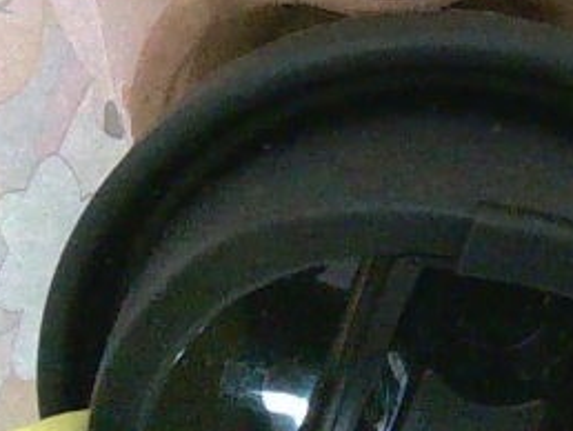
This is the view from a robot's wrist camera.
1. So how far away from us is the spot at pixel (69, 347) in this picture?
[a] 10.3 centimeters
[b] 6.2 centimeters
a
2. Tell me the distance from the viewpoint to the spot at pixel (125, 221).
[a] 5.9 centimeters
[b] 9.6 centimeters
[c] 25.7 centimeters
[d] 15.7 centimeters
b
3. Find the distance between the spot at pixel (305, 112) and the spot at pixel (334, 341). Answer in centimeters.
2.4 centimeters
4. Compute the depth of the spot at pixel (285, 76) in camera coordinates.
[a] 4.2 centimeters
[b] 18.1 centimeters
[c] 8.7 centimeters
c
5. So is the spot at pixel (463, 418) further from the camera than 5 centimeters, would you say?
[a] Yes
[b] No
a
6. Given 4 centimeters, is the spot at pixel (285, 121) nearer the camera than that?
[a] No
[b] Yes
a
